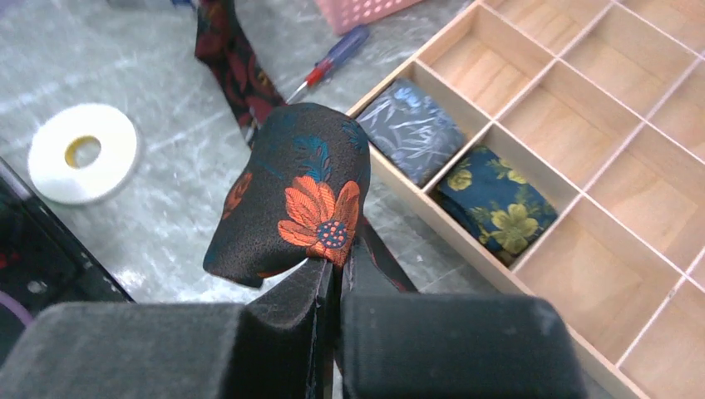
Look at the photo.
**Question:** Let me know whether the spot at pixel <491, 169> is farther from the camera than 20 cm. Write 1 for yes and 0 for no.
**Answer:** 1

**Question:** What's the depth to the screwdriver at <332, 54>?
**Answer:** approx. 43.1 cm

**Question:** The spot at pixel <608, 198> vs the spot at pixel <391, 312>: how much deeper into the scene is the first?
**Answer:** approx. 35.4 cm

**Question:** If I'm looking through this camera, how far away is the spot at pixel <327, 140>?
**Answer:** approx. 13.2 cm

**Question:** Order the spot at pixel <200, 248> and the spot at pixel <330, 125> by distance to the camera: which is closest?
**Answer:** the spot at pixel <330, 125>

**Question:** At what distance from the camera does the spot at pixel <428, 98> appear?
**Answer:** approx. 34.9 cm

